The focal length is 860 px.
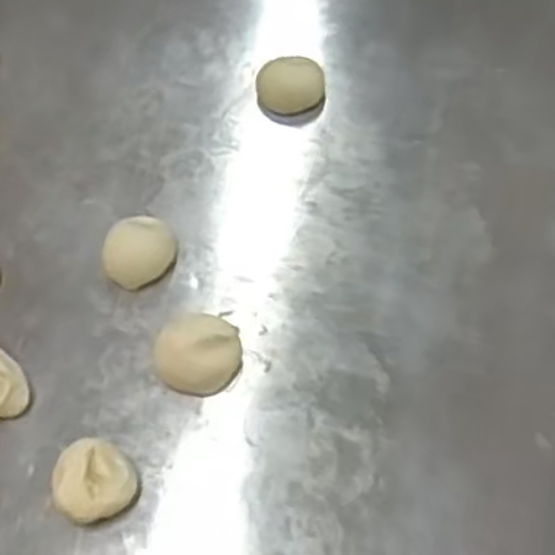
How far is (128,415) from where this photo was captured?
0.542 m

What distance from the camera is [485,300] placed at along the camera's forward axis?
0.565 metres

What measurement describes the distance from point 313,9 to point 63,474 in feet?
1.330

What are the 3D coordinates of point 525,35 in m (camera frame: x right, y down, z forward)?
(0.189, -0.185, 0.656)

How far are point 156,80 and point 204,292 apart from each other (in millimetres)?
186

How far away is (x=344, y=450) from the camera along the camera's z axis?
52.6 centimetres

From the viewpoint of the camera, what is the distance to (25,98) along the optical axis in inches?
25.84

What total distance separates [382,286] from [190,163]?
16.8 centimetres

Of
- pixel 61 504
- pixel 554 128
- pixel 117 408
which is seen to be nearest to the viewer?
pixel 61 504

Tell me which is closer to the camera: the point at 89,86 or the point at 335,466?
the point at 335,466

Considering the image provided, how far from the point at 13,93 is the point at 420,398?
1.256 ft

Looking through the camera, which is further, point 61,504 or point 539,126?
point 539,126

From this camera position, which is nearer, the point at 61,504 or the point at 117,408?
the point at 61,504

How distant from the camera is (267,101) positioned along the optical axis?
0.641 metres

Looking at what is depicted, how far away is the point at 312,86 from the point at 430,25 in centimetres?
11.0

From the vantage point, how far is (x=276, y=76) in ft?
2.108

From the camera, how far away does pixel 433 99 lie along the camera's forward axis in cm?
63.2

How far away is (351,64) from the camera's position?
654 millimetres

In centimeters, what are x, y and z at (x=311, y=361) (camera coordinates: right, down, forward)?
(2.1, 5.4, 55.4)

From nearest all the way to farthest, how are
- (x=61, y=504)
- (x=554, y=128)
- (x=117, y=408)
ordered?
(x=61, y=504)
(x=117, y=408)
(x=554, y=128)

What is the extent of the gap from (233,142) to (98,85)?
12.1 centimetres

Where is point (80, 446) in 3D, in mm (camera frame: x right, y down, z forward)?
(-116, 100, 511)

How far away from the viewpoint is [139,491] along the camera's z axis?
517 millimetres
